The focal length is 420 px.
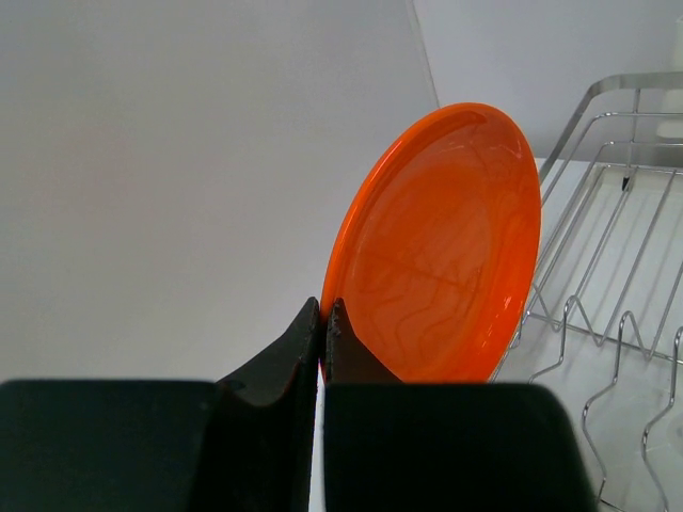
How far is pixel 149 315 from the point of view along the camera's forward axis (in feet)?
1.137

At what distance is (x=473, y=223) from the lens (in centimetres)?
20.3

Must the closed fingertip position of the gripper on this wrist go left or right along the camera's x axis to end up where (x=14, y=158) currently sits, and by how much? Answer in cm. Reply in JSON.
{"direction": "left", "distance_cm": 19.6}

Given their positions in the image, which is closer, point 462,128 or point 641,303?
point 462,128

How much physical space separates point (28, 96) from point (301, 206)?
0.808ft

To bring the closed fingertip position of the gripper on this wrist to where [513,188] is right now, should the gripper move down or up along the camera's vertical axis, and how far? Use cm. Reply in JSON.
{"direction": "up", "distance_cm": 5.2}

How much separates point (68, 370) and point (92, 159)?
157 mm

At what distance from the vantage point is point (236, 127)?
1.205 feet

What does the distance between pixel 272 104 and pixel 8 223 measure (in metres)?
0.230

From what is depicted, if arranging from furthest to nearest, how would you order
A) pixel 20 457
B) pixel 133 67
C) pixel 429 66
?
pixel 429 66 → pixel 133 67 → pixel 20 457

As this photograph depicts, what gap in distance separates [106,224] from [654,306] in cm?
43.1

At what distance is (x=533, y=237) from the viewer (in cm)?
21.9

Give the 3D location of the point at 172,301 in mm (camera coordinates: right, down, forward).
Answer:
(-145, 36, 359)

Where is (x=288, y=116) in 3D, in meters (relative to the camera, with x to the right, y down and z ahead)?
(-0.051, -0.139, 0.407)

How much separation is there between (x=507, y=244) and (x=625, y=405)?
0.590ft

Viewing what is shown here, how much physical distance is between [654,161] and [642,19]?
13.4 centimetres

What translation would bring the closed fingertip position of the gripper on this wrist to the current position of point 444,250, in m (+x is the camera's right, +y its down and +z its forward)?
(0.054, -0.021, 0.047)

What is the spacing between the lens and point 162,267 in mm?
346

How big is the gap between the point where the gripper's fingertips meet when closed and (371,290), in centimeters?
3.0

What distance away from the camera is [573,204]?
436mm

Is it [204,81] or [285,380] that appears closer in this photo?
[285,380]

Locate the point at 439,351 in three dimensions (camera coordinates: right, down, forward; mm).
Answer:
(49, 46, 212)

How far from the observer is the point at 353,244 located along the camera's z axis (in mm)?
146

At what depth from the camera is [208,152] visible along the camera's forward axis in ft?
1.157

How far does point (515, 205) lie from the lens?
8.28 inches

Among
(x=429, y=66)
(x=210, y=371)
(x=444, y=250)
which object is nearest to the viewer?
(x=444, y=250)

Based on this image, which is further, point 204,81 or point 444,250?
point 204,81
